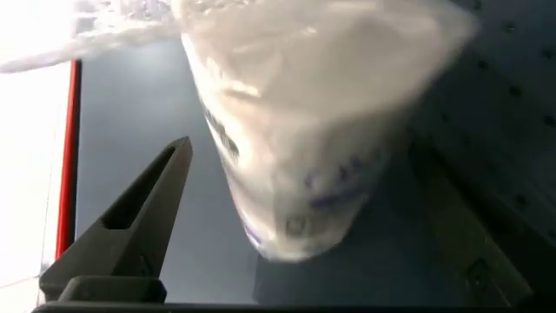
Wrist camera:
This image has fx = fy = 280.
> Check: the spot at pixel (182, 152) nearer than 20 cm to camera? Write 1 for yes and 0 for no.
1
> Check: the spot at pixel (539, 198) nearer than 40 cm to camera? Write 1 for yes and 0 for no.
1
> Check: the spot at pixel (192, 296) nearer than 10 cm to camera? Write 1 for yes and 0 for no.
0
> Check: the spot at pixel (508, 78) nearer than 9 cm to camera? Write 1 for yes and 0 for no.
0
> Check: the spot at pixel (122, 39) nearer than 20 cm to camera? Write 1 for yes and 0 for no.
0
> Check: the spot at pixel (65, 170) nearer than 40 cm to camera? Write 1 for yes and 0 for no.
1
